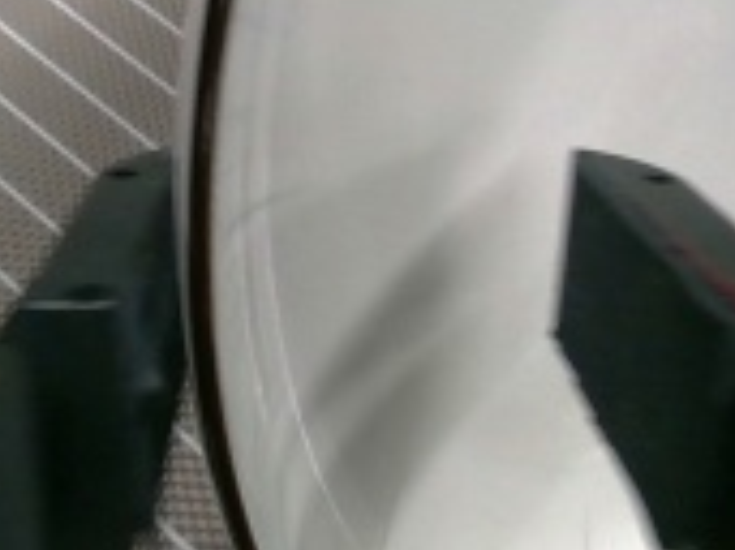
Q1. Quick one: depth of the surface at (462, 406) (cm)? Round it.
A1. Approximately 12 cm.

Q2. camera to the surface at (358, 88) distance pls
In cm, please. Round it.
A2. Approximately 10 cm.

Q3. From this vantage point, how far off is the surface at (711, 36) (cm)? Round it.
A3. Approximately 15 cm.

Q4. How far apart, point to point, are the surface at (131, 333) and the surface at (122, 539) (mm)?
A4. Approximately 17 mm.

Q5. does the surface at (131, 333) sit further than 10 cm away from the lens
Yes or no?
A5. No.

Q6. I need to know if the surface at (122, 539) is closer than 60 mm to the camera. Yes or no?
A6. No.

